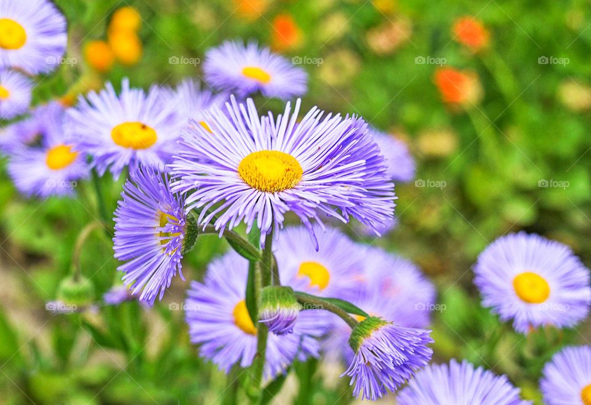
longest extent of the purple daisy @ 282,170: 4.6 cm
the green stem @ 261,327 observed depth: 21.2 cm
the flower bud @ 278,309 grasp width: 0.9 cm
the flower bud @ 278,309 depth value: 19.3 cm
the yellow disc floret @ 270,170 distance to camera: 19.7 cm
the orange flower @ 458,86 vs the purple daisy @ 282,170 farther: the orange flower
